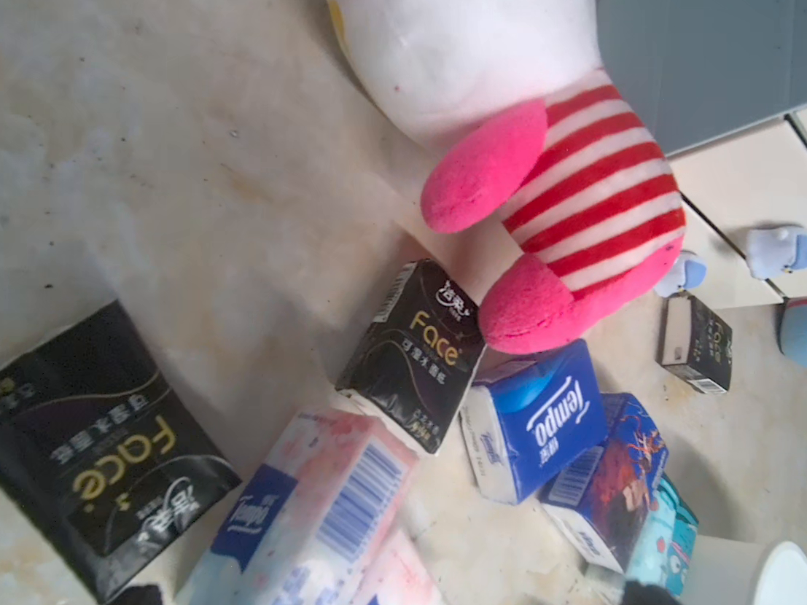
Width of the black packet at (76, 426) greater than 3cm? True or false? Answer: true
